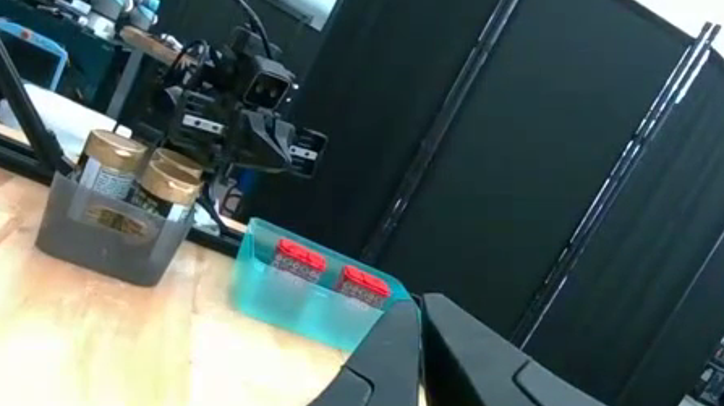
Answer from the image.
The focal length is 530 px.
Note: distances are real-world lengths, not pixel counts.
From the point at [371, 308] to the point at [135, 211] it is 1.0 ft.
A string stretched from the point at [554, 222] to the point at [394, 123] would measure 1.9 ft.
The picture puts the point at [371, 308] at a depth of 2.1 ft.
